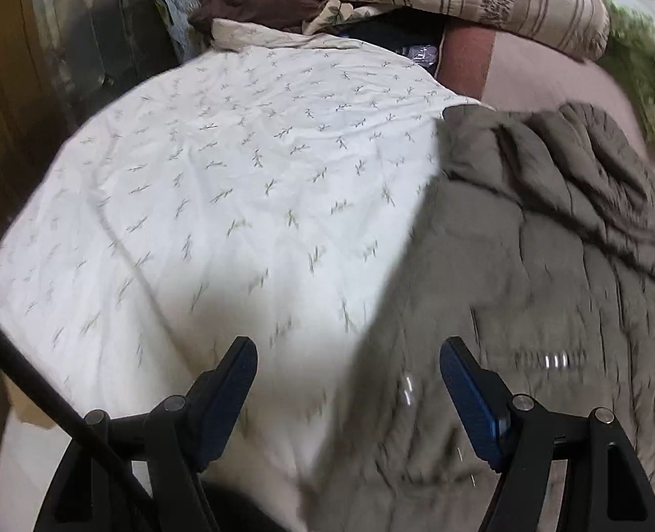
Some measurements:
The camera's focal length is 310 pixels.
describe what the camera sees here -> A black gripper is over a bed-like surface with a white patterned sheet and a puffy grey-brown garment or quilted fabric, with more fabric items piled at the far end.
Work out how far the jacket at (549, 315) is from the camera's viewpoint. -> About 0.202 m
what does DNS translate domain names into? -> IP addresses
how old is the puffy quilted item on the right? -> Can't tell from a photo
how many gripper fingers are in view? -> Two
